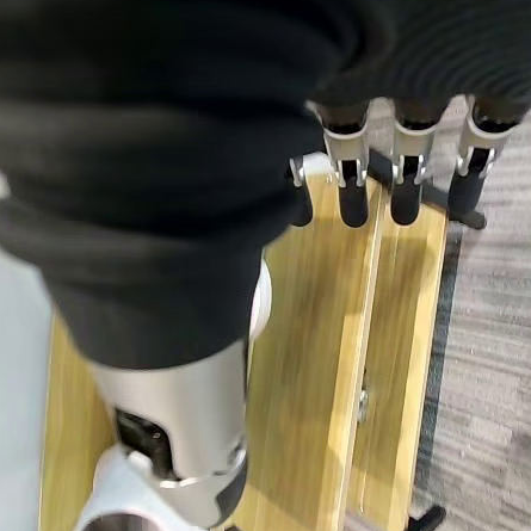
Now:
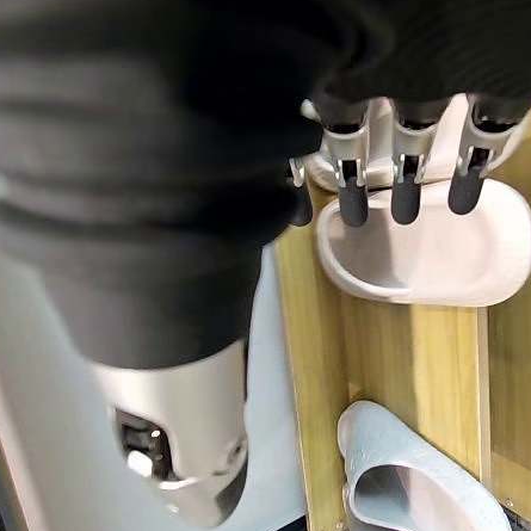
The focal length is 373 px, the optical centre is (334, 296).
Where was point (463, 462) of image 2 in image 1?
hidden
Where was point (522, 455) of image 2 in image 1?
[299, 503]
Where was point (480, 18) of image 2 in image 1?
on the gripper
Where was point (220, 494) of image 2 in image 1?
on the gripper
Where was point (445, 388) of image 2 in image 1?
hidden
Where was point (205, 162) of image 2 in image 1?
on the gripper
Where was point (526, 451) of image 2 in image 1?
[304, 500]
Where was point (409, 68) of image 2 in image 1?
on the gripper
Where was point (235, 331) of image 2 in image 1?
on the gripper
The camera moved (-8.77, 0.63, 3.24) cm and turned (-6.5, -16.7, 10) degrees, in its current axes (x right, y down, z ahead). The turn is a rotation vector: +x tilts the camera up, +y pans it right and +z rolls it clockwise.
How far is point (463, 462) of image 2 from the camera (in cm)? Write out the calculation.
Match in image 1: hidden, so can't triangulate
Depth by eye ≈ 33.4 cm
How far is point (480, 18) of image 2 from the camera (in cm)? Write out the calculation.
Match in image 1: it moves with the camera, so can't triangulate
Depth by eye ≈ 5.4 cm
